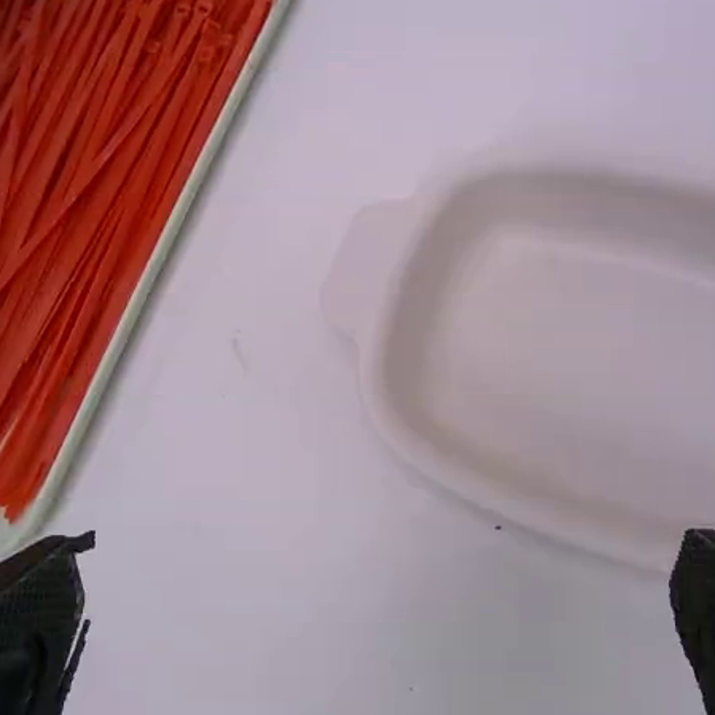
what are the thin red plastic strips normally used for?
they're for fastening things together, like bundling cables.
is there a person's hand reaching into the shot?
no, there's no hand in view.
How big is the sideways gap from the hand to the white oblong dish at x=613, y=367, and which way? (Unit: cm)
Right: 9.6 cm
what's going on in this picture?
a pale dish with a tab handle sits empty on a white surface, with a tray full of red zip ties at the upper left and dark gripper tips at the bottom corners.
